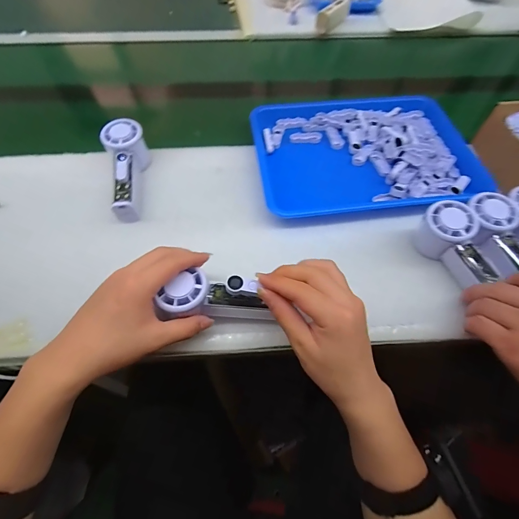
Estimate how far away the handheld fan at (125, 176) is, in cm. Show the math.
Edges: (120, 118), (138, 220)
True size ≈ 15.3 cm
Apparent size = √((138 - 120)² + (220 - 118)²) = 104 px
Focal length ≈ 310 px
Distance from the camera = focal length × true size / apparent size = 310 × 15.3 / 104 = 45.6 cm
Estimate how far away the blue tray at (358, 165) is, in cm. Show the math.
Edges: (261, 184), (481, 162)
True size ≈ 35.9 cm
Apparent size = √((481 - 261)² + (184 - 162)²) = 221 px
Distance from the camera = focal length × true size / apparent size = 310 × 35.9 / 221 = 50.4 cm
